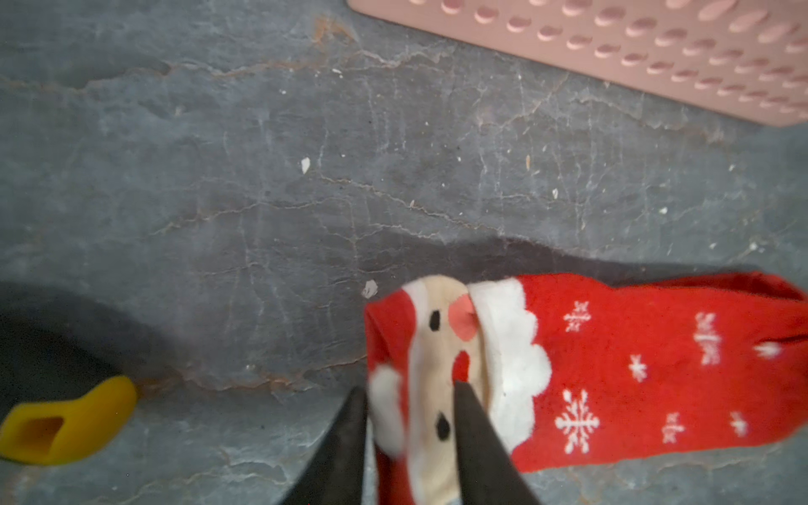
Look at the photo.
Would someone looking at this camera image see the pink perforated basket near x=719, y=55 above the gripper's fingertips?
yes
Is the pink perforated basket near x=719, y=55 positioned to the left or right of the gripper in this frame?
right
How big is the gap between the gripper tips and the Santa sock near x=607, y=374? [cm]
10.4 centimeters
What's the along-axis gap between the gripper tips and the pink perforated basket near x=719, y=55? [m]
0.081 meters
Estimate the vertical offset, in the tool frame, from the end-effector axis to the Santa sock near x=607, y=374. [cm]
down 2.5 centimeters
